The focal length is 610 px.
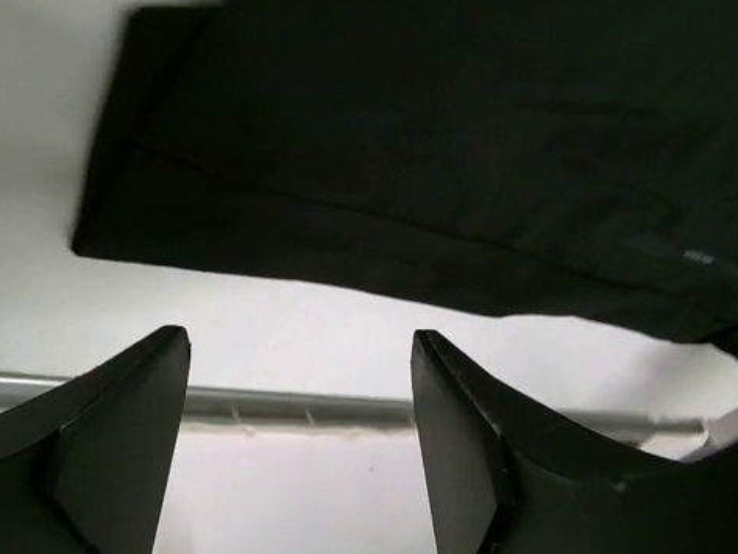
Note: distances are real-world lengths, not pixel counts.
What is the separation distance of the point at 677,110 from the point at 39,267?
9.15 inches

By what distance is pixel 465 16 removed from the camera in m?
0.17

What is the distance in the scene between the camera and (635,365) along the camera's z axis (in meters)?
0.49

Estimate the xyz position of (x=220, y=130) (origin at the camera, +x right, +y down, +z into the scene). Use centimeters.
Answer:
(-4.2, -4.1, 17.0)

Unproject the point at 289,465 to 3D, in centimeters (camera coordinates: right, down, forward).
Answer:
(-5.0, 11.9, 38.3)

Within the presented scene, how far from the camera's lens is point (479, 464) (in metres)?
0.09

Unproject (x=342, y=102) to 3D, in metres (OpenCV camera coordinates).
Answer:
(-0.008, -0.051, 0.178)

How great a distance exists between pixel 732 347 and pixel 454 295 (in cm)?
25.7

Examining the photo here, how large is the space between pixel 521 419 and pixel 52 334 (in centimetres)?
18.5

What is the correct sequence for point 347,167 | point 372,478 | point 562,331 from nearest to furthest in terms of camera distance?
1. point 347,167
2. point 562,331
3. point 372,478

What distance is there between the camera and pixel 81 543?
0.08 metres

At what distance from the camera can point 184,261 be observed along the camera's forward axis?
20.6 cm

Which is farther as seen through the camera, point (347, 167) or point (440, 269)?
point (440, 269)

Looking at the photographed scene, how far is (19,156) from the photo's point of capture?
0.15m

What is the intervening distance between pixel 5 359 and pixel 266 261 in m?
0.10

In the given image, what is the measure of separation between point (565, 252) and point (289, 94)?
17.4cm

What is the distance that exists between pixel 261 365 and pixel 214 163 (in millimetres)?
131

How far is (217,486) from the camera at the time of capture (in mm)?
367

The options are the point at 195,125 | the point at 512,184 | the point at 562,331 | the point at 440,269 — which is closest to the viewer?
the point at 195,125

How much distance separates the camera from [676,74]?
217 millimetres

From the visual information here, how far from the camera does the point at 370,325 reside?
0.957ft

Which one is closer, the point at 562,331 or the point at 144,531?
the point at 144,531

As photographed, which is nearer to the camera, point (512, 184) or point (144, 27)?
point (144, 27)
